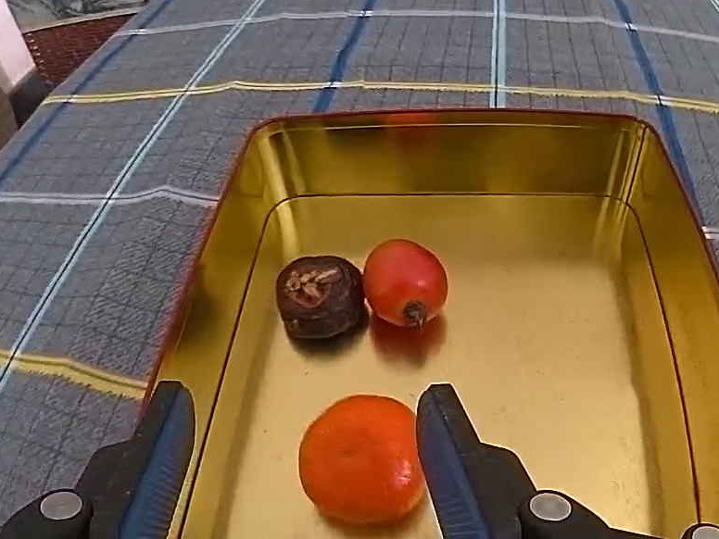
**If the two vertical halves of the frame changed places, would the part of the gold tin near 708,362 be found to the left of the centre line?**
Yes.

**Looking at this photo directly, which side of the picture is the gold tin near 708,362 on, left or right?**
Right.

